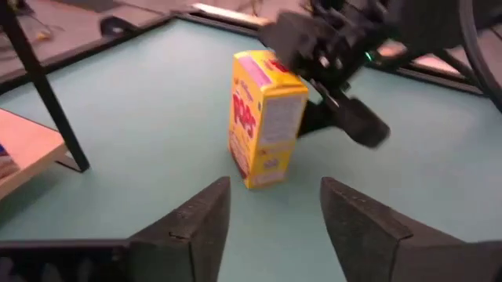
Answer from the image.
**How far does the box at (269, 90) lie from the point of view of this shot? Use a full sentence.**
The picture puts the box at (269, 90) at a depth of 0.198 m.

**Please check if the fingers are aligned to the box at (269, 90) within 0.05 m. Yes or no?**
yes

